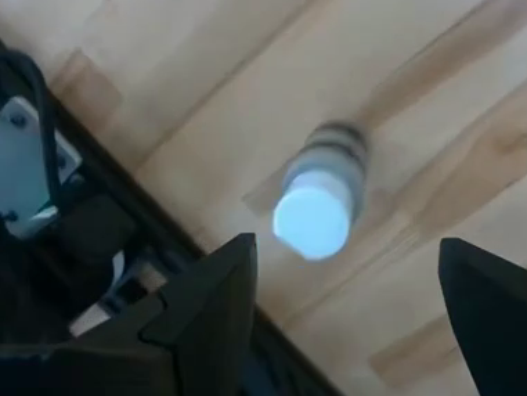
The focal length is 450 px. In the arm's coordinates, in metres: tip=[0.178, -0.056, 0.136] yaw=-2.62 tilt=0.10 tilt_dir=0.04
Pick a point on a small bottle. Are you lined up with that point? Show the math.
Small bottle: pixel (318, 208)
Going straight down, the gripper lands at: (350, 178)
Error right in the picture: about -0.010 m
Error up in the picture: about -0.006 m
Picture right, in the arm's axes = (cos(yaw), sin(yaw)) = (cos(-2.62), sin(-2.62)) = (-0.867, -0.498)
Picture up, in the arm's axes = (-sin(yaw), cos(yaw)) = (0.498, -0.867)
Move = error right * picture right + error up * picture up = -0.010 * (-0.867, -0.498) + (-0.006) * (0.498, -0.867) = (0.006, 0.010) m
Goal = tip + move = (0.178, -0.056) + (0.006, 0.010) = (0.184, -0.046) m
Length of the move = sqrt(0.006^2 + 0.010^2) = 0.012 m
Lined up (within 0.02 m)? 0.012 < 0.02, so yes
